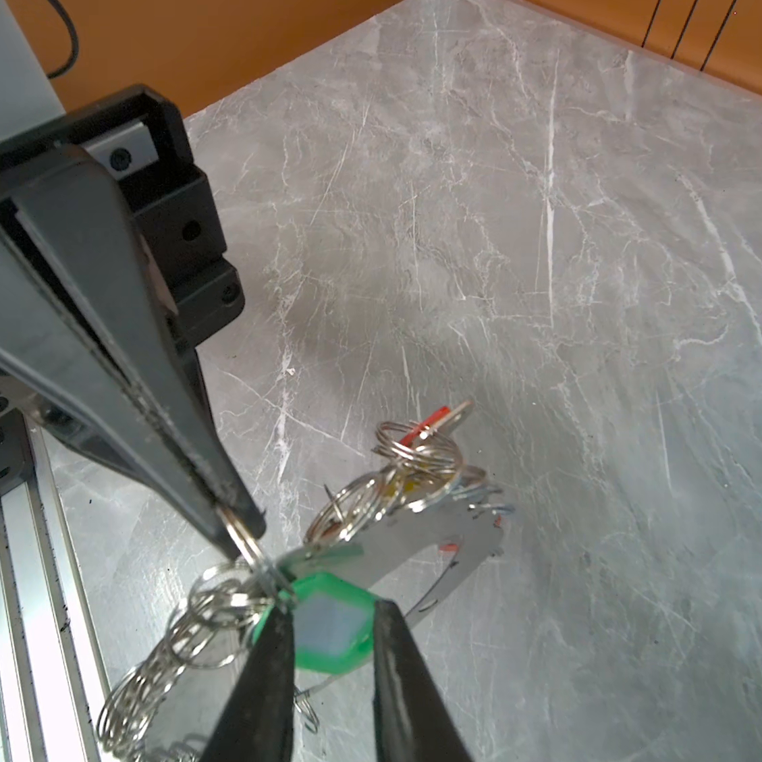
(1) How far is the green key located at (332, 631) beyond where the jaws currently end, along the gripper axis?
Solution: 7 millimetres.
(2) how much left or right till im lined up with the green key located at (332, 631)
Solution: 1 millimetre right.
